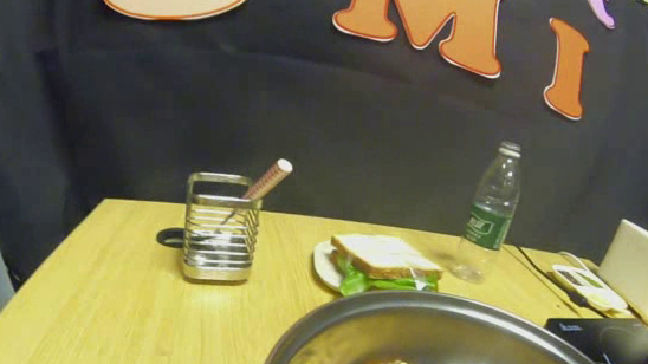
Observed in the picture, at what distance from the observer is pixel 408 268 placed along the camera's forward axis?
403mm

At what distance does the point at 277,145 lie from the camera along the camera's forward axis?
685 millimetres

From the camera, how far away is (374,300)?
246 millimetres

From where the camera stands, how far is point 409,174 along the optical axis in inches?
29.62

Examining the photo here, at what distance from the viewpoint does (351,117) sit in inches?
27.40

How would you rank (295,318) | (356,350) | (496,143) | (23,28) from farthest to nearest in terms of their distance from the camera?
(496,143) > (23,28) > (295,318) > (356,350)

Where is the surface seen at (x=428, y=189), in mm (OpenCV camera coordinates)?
(218, 8, 772)

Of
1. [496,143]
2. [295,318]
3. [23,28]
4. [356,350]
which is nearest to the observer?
[356,350]

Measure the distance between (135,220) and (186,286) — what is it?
18.8 centimetres

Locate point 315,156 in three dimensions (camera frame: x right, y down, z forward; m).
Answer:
(-0.015, -0.054, 0.704)

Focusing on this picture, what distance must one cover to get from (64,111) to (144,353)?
0.587m

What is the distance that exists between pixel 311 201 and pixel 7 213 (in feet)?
1.943

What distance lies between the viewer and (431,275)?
41.0cm

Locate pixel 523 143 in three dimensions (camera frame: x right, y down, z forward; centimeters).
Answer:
(45.7, -12.9, 78.1)

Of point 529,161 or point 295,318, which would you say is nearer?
point 295,318

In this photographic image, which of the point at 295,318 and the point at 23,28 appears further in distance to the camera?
the point at 23,28

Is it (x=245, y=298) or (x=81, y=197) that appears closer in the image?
(x=245, y=298)

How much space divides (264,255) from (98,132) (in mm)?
433

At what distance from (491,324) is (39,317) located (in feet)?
1.218

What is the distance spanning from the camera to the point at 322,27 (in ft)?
2.075

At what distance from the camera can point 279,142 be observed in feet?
2.244

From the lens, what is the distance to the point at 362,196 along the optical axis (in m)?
0.747

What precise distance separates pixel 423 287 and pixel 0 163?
28.68 inches
